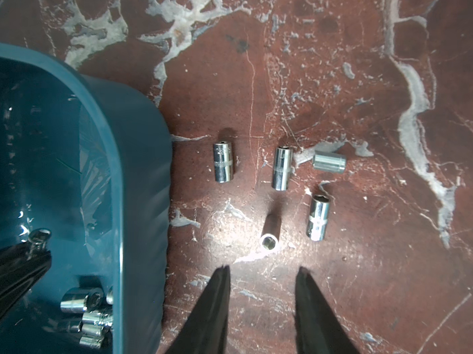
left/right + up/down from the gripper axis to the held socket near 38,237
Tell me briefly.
Shift 162 mm to the left and 37 mm down.
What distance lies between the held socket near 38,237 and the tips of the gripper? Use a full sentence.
Distance from the claw tips to the held socket near 38,237 is estimated at 176 mm.
